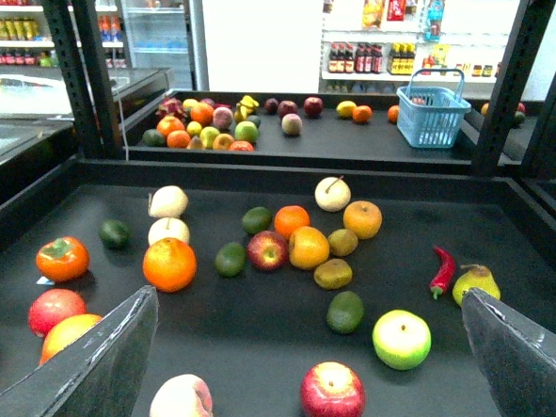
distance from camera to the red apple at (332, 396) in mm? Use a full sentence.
The depth at the red apple at (332, 396) is 444 millimeters.
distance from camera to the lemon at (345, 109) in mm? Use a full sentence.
The depth at the lemon at (345, 109) is 1821 millimeters.
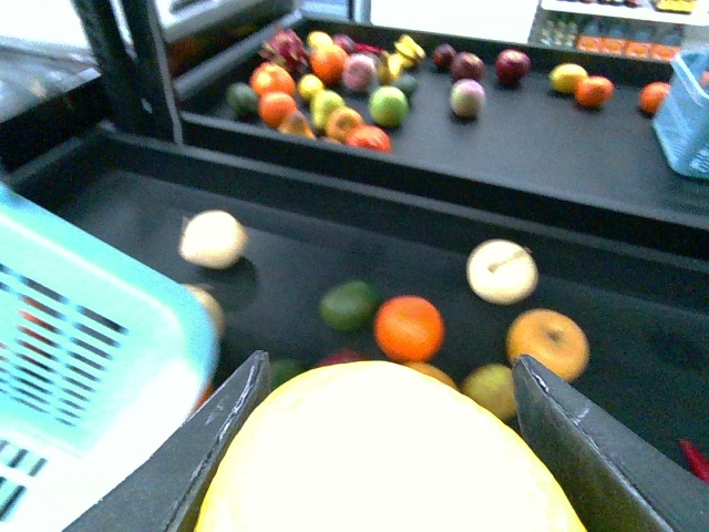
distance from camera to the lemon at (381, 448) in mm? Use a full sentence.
The depth at the lemon at (381, 448) is 64 millimeters.
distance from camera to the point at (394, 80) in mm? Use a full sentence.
The depth at the point at (394, 80) is 1264 millimeters.
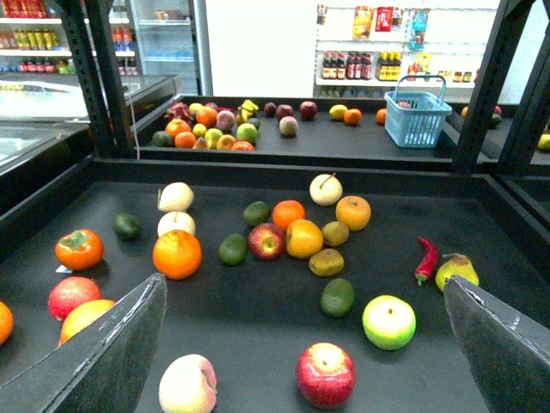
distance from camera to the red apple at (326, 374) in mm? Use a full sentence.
The depth at the red apple at (326, 374) is 449 millimeters.
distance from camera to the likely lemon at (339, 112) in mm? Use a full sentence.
The depth at the likely lemon at (339, 112) is 1805 millimeters.
